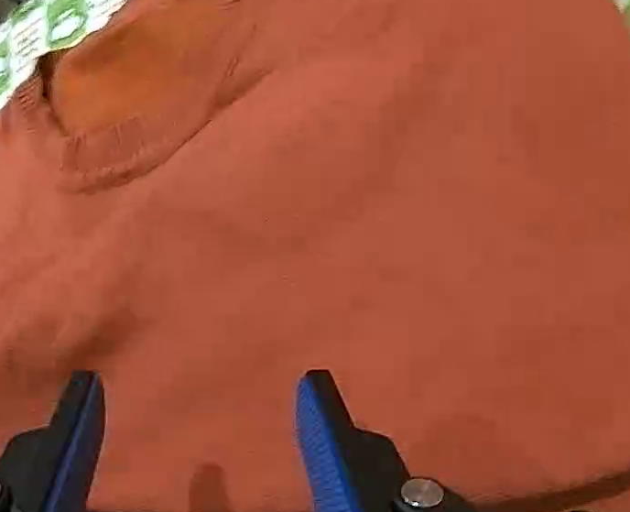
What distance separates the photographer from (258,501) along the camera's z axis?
175 millimetres

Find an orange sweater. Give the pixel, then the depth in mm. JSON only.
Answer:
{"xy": [295, 277], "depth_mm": 195}

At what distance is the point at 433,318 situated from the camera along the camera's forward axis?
6.58 inches

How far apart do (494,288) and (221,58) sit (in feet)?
0.513

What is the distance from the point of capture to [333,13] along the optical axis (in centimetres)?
21.2

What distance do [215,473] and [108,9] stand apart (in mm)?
271

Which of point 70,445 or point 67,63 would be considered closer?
point 70,445

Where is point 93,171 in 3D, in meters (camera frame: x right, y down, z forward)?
(-0.109, -0.042, 0.262)

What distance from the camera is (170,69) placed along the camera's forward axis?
251mm

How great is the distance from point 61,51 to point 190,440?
0.249m

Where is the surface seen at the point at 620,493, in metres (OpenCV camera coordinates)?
(0.084, 0.061, 0.124)

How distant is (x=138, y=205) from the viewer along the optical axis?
242 millimetres

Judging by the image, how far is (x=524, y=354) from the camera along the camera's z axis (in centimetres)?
15.0

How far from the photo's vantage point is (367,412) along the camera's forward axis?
0.169 metres

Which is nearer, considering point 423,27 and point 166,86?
point 423,27

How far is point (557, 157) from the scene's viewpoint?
157 millimetres

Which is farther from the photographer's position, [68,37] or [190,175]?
[68,37]

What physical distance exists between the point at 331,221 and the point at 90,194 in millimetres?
136
